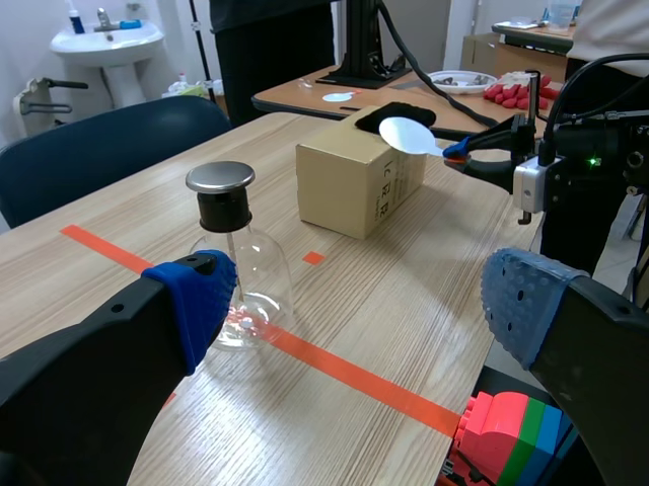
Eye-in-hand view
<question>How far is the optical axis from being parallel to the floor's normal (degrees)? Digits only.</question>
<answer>54</answer>
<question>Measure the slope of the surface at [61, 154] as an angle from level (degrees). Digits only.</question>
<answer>49</answer>
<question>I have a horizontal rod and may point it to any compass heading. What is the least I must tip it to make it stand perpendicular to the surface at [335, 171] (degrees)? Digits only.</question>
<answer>2</answer>
